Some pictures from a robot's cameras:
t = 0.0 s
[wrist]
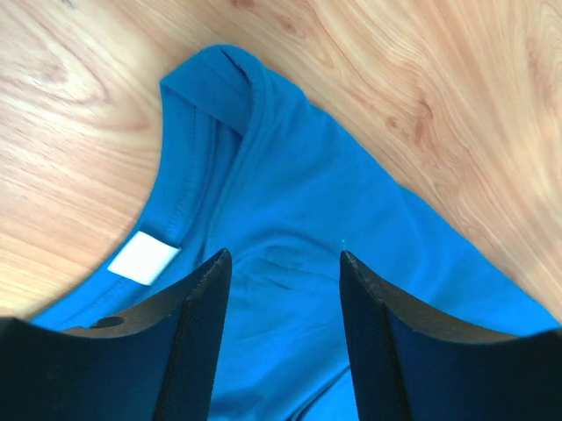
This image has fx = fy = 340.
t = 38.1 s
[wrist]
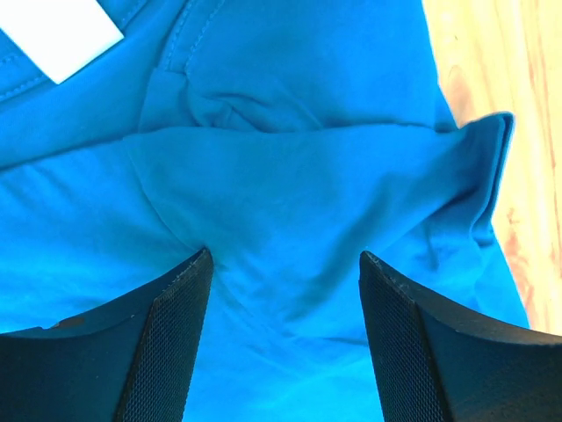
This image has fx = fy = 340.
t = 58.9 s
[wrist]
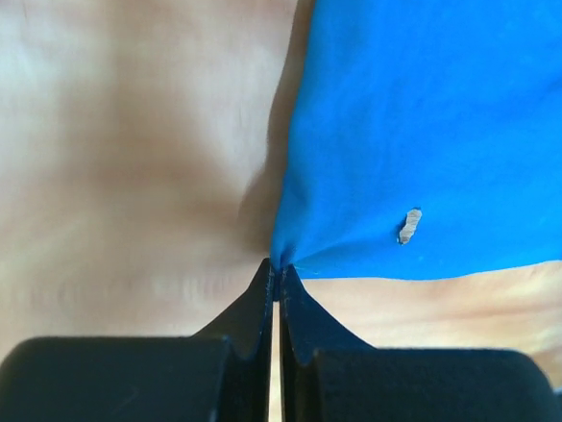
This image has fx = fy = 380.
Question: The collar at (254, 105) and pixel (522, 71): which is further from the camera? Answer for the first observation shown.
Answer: Pixel (522, 71).

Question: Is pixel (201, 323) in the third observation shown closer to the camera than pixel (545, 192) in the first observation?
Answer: Yes.

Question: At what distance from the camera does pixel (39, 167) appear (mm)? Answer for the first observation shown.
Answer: Around 140 millimetres.

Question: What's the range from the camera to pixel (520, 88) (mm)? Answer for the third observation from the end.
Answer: Around 205 millimetres.

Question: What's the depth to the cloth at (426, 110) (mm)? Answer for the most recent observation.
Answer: Around 138 millimetres.

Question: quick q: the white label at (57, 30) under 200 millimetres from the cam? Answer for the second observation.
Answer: Yes.

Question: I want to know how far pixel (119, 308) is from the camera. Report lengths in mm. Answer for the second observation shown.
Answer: Around 84 millimetres.

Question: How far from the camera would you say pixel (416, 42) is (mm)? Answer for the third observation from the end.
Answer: Around 170 millimetres.

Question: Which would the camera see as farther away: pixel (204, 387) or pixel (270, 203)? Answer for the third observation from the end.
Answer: Pixel (270, 203).

